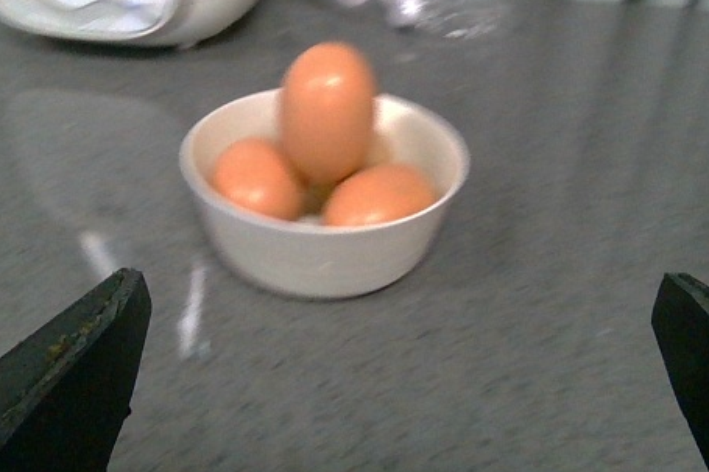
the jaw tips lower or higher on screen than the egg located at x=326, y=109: lower
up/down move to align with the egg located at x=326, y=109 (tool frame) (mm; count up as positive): -41
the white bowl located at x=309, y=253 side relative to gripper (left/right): left
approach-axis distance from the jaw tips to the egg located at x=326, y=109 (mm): 148
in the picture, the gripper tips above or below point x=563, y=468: above
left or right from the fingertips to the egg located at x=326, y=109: left
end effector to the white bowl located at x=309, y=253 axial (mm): 102
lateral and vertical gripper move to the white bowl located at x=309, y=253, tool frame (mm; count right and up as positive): -20, -77
